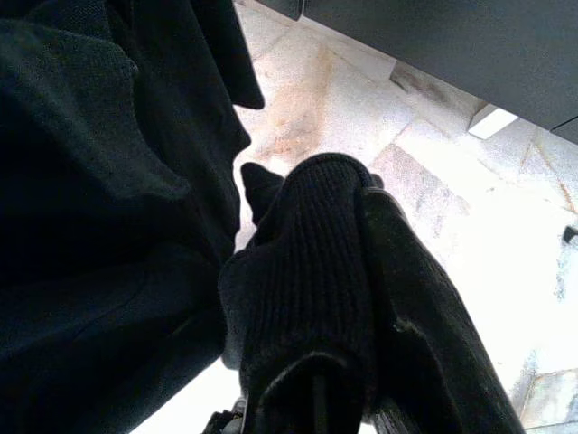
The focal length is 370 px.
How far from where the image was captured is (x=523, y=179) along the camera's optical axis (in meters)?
0.709

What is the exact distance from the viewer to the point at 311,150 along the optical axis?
2.295ft

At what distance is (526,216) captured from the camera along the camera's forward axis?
0.699 meters

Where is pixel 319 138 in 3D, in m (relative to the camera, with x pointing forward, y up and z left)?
(0.704, 0.141, -0.058)

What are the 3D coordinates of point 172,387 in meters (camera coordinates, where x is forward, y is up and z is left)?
(0.123, -0.059, 0.040)

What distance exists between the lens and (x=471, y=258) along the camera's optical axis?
68.3 cm

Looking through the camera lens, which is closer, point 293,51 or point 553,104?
point 553,104

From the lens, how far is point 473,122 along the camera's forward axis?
2.309 feet

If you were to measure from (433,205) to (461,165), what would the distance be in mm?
98

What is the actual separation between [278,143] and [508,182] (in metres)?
0.450

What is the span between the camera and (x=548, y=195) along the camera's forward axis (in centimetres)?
70.7

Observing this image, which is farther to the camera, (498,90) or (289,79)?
(289,79)

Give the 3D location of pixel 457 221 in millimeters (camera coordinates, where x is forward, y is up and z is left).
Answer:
(691, -18, -318)

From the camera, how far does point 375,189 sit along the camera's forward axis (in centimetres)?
6.6

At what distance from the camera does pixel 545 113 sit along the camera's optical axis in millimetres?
449

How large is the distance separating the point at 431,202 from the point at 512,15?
0.394 metres

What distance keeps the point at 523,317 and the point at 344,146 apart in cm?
45.6

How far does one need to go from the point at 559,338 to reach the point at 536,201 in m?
0.255

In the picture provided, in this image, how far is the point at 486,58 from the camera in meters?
0.406

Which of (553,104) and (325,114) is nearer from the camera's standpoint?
(553,104)

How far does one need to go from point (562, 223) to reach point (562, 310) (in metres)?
0.162
